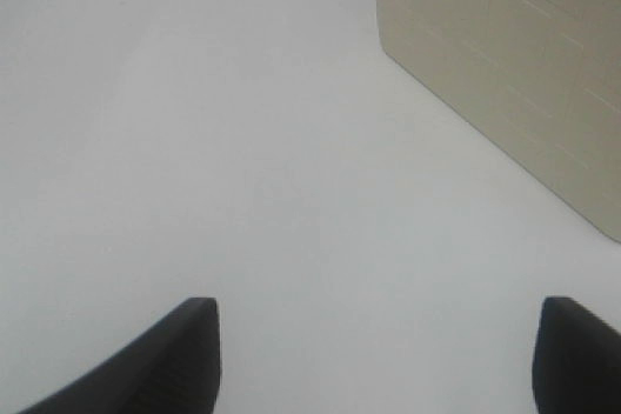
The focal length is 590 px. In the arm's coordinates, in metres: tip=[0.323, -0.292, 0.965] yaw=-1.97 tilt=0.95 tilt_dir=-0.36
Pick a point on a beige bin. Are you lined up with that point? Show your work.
Beige bin: pixel (565, 78)
Going straight down, the gripper lands: below the picture
Error right in the picture: about 0.114 m
Error up in the picture: about 0.219 m
Picture right, in the arm's axes = (cos(yaw), sin(yaw)) = (cos(-1.97), sin(-1.97)) = (-0.389, -0.921)
Picture up, in the arm's axes = (-sin(yaw), cos(yaw)) = (0.921, -0.389)
Move = error right * picture right + error up * picture up = 0.114 * (-0.389, -0.921) + 0.219 * (0.921, -0.389) = (0.157, -0.190) m
Goal = tip + move = (0.323, -0.292) + (0.157, -0.190) = (0.480, -0.482) m
Length of the move = sqrt(0.157^2 + (-0.190)^2) = 0.246 m
Lined up (within 0.02 m)? 0.246 >= 0.02, so no
